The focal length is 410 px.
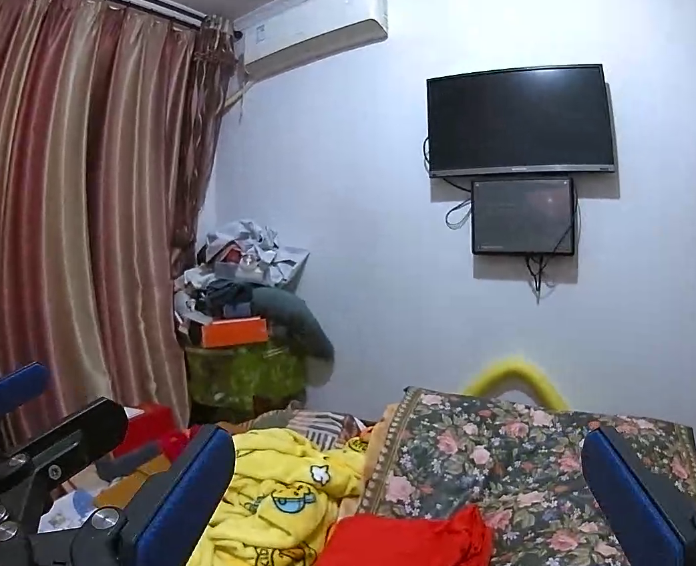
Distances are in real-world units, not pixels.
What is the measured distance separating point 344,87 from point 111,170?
116.2cm

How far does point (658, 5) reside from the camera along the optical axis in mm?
1023

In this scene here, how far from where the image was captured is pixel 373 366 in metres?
1.834

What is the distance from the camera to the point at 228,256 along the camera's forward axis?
187.2 cm

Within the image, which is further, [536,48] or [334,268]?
[334,268]

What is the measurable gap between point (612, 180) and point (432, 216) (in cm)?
73.3

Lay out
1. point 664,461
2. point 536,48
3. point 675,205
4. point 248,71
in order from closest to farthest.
point 664,461 < point 675,205 < point 536,48 < point 248,71

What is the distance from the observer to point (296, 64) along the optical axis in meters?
1.979

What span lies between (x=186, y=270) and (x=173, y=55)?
1.221 meters

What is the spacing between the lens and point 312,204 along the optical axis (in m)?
1.958

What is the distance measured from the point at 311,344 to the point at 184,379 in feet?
2.129

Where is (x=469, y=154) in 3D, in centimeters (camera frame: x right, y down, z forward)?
(44.9, -49.4, 146.3)

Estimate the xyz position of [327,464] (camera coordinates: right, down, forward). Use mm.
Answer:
(-45, 333, 711)

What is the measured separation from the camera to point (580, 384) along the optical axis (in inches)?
53.30

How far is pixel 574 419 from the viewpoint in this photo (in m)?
0.776

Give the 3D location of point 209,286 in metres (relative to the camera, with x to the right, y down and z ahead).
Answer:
(-0.651, 0.008, 1.855)

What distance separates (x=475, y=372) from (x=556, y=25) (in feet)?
4.922

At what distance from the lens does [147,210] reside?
180.8 centimetres

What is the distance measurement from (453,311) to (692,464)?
1121mm

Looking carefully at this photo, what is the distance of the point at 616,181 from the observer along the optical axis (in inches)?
48.51

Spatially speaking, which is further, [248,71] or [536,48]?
[248,71]

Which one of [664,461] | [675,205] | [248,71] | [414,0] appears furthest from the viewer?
[248,71]

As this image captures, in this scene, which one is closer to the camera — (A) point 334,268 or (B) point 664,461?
(B) point 664,461
